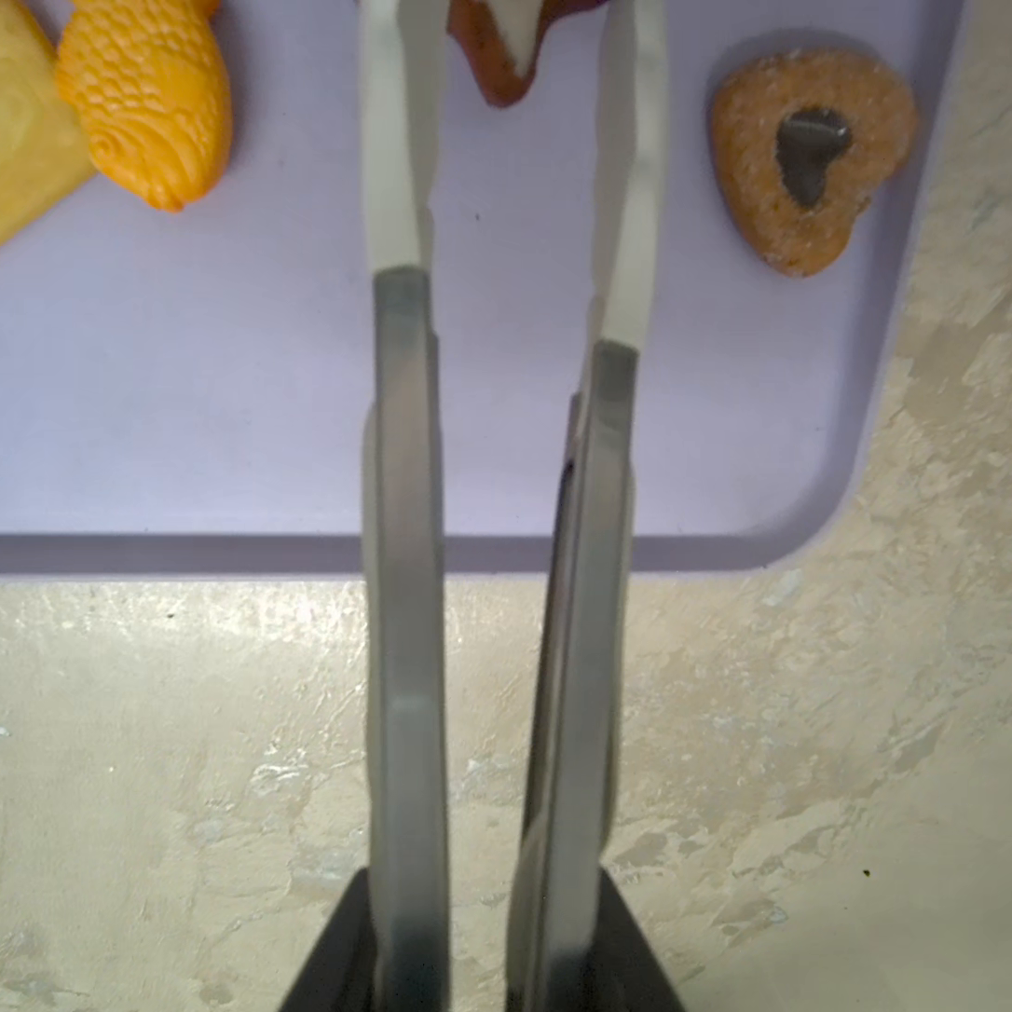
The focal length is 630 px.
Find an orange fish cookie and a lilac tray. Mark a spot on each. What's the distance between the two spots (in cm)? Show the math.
Orange fish cookie: at (140, 63), depth ≈ 13.7 cm
Lilac tray: at (102, 409), depth ≈ 18.0 cm
Difference in the image plane ≈ 7.0 cm
Depth difference = 18.0 - 13.7 = 4.3 cm
Straight-line distance = sqrt(difference in the image plane^2 + depth difference^2) = sqrt(7.0^2 + 4.3^2) = 8.2 cm
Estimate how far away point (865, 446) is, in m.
0.191
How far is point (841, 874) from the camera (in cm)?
27.4
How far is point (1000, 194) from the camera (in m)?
0.184
